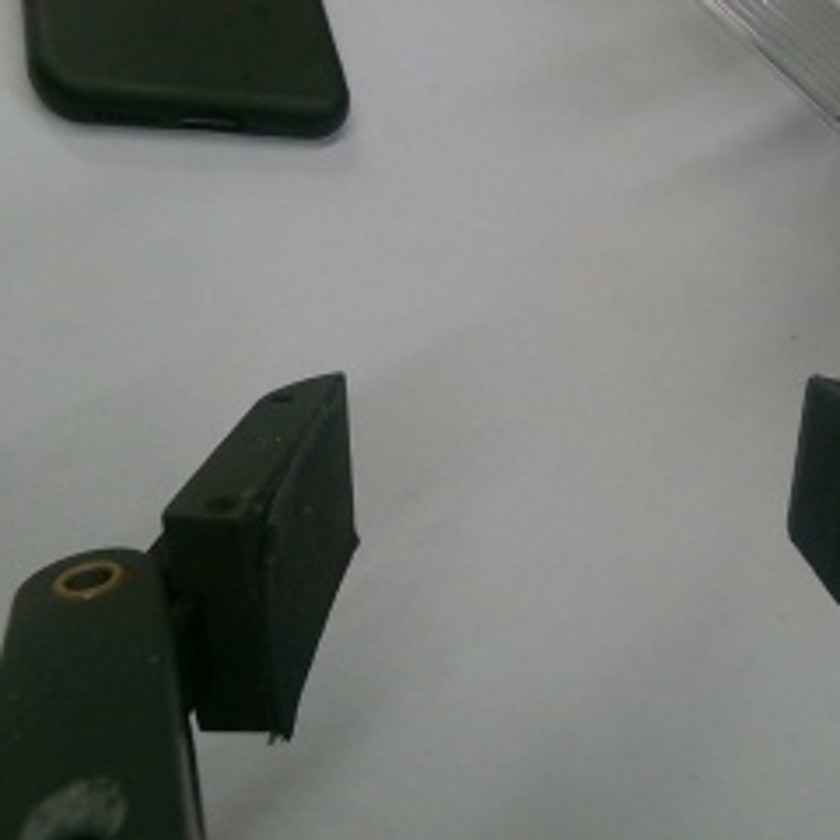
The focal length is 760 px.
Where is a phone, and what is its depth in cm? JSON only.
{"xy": [211, 64], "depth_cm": 19.5}
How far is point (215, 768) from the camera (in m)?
0.134
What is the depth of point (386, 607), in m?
0.159
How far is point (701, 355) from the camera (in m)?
0.230
